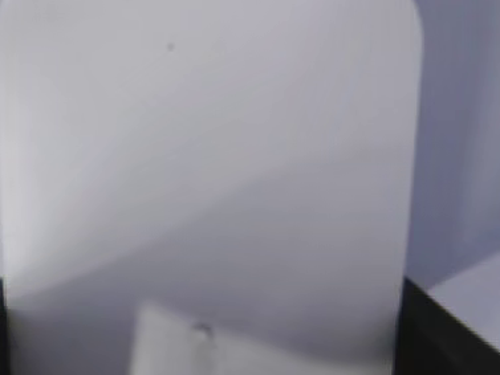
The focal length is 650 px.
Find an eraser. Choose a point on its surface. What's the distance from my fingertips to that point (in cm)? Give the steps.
Where the fingertips would meet: pixel (198, 312), depth ≈ 12.1 cm
Eraser: pixel (208, 149), depth ≈ 9.3 cm
Forward = object depth - fingertip depth = 9.3 - 12.1 = -2.8 cm
Right of the fingertips ≈ 0.2 cm
Down from the fingertips ≈ -2.9 cm
Total distance = √(forward² + right² + down²) = √((-2.8)² + 0.2² + (-2.9)²) = 4.0 cm
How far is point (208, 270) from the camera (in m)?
0.10
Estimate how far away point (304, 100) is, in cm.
9.1
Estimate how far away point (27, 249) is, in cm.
9.7
